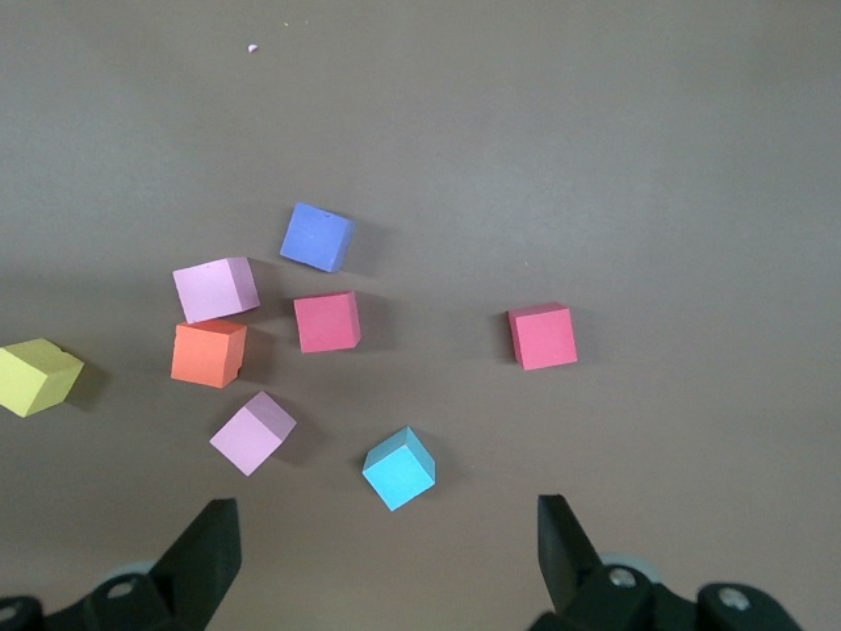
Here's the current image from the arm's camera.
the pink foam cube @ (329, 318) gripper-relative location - Left: 8.7 centimeters; up: 1.3 centimeters; forward: 39.1 centimeters
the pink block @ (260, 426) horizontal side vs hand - Left
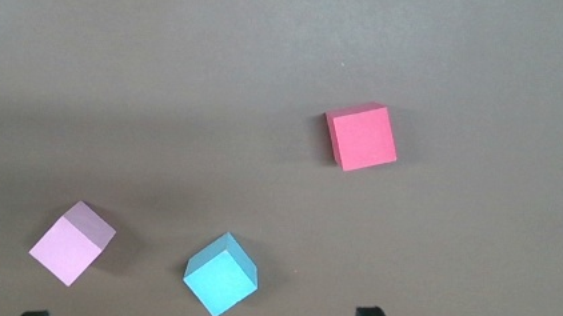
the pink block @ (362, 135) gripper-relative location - Right: 14.6 centimeters; up: 0.6 centimeters; forward: 39.1 centimeters
